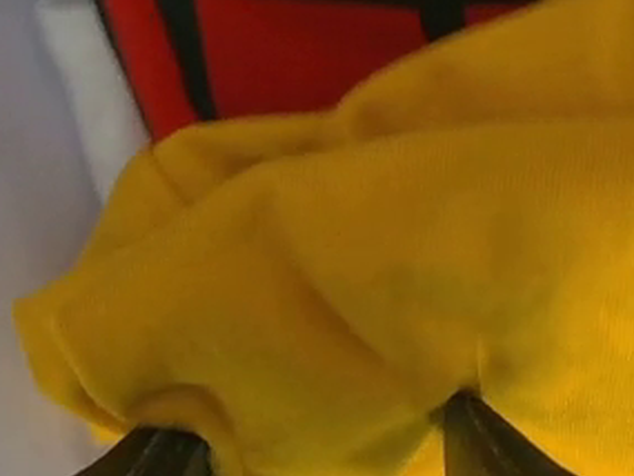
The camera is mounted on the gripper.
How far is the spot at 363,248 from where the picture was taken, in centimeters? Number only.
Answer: 13.0
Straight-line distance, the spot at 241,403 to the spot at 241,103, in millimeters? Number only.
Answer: 51
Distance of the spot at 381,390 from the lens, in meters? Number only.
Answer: 0.135
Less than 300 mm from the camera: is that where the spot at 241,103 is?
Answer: Yes.
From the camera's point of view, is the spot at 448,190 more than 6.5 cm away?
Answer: Yes.
